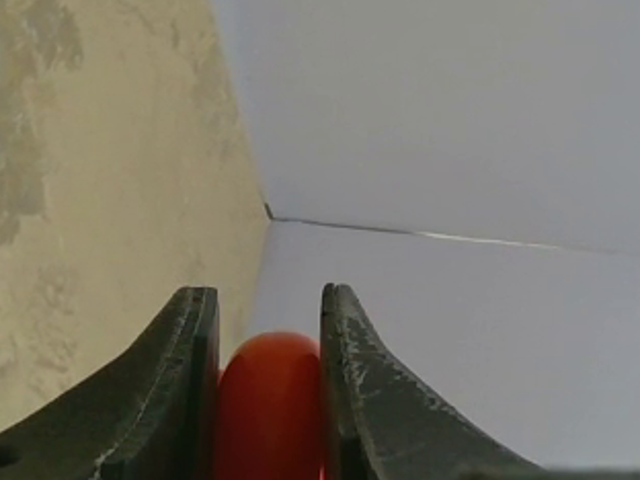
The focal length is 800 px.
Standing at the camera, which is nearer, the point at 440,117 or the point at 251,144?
the point at 440,117

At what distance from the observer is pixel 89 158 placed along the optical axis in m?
0.463

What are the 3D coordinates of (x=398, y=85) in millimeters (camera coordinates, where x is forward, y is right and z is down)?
(745, 74, -147)

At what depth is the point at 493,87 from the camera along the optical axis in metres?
0.725

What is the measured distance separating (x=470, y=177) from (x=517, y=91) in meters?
0.152

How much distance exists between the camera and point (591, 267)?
94.3 centimetres

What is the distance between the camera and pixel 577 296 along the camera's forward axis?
0.927 meters

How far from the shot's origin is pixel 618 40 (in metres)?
0.652

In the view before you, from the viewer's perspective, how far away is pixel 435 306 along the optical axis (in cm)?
93.6

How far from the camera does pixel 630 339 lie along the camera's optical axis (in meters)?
0.897

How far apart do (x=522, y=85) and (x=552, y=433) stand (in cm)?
37.2

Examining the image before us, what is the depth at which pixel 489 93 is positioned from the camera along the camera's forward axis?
28.95 inches

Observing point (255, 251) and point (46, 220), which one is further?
point (255, 251)

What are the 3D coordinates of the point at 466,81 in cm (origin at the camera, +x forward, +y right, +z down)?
(72.5, 13.5, -14.6)

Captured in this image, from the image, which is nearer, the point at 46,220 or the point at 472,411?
the point at 46,220

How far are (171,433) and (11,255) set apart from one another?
1.106 ft

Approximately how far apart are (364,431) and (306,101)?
28.33 inches
